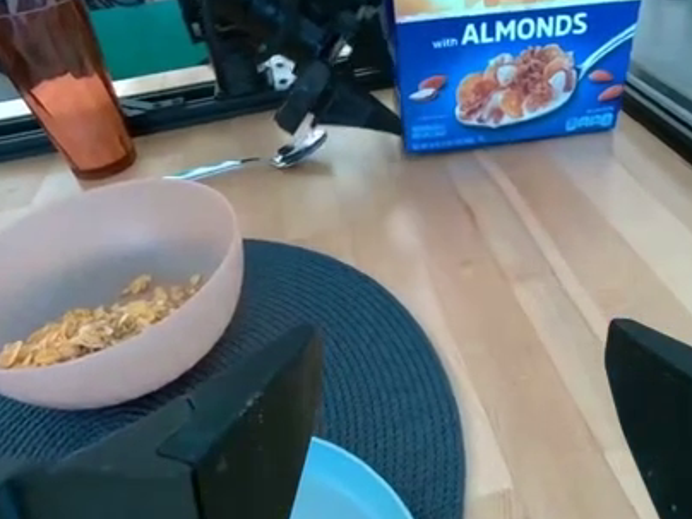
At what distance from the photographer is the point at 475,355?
12.47 inches

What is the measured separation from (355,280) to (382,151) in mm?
183

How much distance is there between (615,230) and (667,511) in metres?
0.339

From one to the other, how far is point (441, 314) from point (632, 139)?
0.887 ft

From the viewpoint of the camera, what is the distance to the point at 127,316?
355mm

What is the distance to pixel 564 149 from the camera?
1.561 ft

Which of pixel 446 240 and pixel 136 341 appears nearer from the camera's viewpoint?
pixel 136 341

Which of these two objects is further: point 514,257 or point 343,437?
point 514,257

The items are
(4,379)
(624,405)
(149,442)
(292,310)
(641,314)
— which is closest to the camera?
(149,442)

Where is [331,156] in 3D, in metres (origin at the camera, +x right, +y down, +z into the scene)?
(-0.012, -0.097, 0.528)

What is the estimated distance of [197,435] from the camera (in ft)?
0.215

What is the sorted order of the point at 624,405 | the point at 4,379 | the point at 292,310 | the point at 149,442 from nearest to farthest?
the point at 149,442
the point at 624,405
the point at 4,379
the point at 292,310

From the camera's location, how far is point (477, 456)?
268mm

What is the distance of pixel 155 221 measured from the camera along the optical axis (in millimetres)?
415

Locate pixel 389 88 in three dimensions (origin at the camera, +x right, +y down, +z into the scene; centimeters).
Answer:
(5.0, -19.1, 61.6)

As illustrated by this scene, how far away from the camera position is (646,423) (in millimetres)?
85

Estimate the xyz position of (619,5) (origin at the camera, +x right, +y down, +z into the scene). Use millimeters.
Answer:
(217, -201, 419)

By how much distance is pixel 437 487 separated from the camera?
0.258 metres

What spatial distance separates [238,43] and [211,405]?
0.583m

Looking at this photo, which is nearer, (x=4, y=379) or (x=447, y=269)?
(x=4, y=379)

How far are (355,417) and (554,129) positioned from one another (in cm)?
33.2

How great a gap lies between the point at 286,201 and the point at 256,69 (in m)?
0.212

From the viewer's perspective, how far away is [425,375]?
31.0 cm
